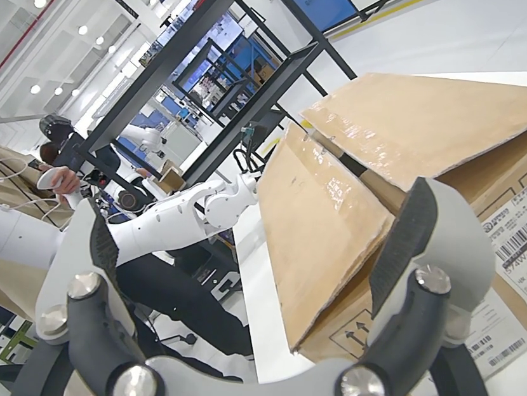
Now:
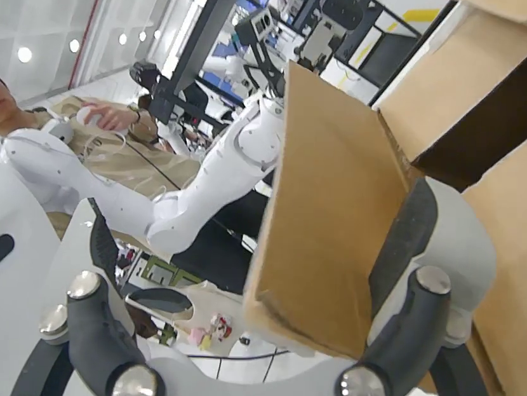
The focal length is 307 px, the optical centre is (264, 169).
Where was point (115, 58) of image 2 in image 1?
[20, 106]
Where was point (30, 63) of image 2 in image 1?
out of view
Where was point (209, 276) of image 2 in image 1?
hidden
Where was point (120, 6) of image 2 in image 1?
[37, 58]
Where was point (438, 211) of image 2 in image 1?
on the gripper
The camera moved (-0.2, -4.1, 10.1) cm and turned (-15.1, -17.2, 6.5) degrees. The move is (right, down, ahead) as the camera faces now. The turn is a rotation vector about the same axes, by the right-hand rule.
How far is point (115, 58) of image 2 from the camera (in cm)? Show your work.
Match in image 1: (20, 106)
Lens distortion: too large to triangulate
Depth by eye ≈ 565.1 cm
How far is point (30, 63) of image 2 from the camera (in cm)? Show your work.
Match in image 1: out of view, so can't triangulate
Depth by eye ≈ 459.5 cm
